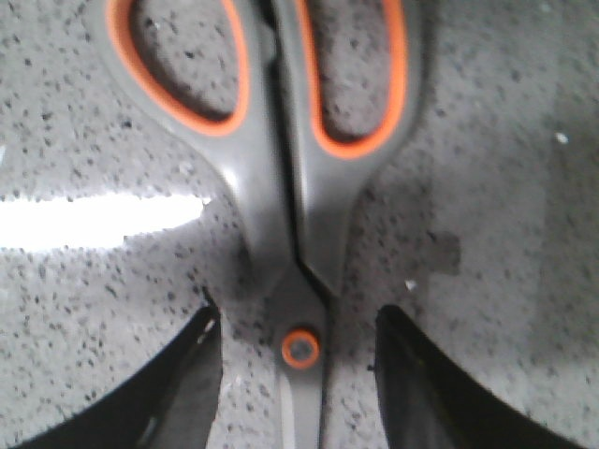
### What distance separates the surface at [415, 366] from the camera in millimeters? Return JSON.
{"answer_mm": 84}

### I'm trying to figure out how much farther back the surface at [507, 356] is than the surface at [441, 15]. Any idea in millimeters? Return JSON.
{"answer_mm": 21}

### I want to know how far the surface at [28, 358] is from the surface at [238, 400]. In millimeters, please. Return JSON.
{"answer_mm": 64}

